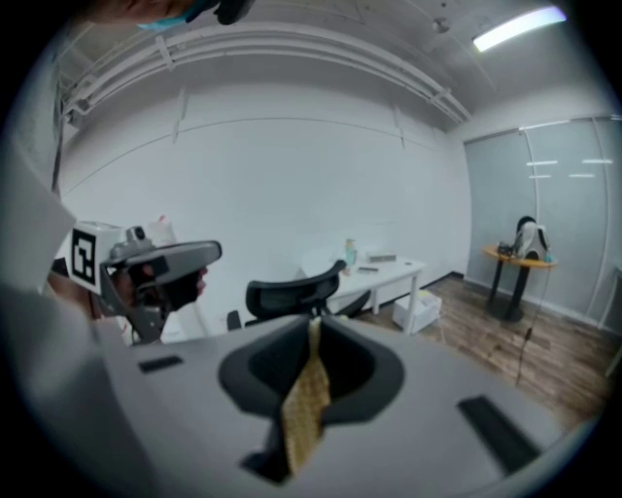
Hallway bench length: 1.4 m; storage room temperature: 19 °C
(1) If I'm looking through this camera, how far away is the spot at pixel 252,163? Round it. Don't use digits.
Solution: One hundred twelve centimetres.
(2) Which is farther out, the chair at pixel 291,289 or the spot at pixel 362,261?
Solution: The spot at pixel 362,261.
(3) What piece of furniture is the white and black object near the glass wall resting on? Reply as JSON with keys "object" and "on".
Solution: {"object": "white and black object", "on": "round wooden-topped table"}
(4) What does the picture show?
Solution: A fisheye view from a gripper holding a yellowish patterned item, in a white-walled office with a desk, a black chair and frosted glass panels.
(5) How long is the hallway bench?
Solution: 1.4 m
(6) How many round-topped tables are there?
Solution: One
(7) Verify: the spot at pixel 236,208 has smaller depth from the camera than the spot at pixel 269,349.
Solution: No.
